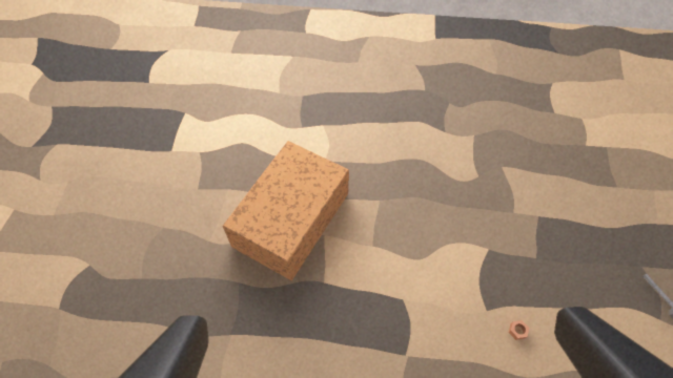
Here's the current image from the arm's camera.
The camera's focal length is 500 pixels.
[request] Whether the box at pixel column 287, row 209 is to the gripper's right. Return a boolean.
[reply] False
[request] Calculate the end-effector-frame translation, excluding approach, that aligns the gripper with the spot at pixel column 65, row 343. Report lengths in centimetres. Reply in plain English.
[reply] For the TCP to aim directly at the spot at pixel column 65, row 343, the required in-plane correction is 21.8 centimeters to the left and 17.7 centimeters down.
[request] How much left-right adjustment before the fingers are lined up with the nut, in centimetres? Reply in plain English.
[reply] Measured sideways from the fingers, the position of the nut is 13.9 centimeters to the right.
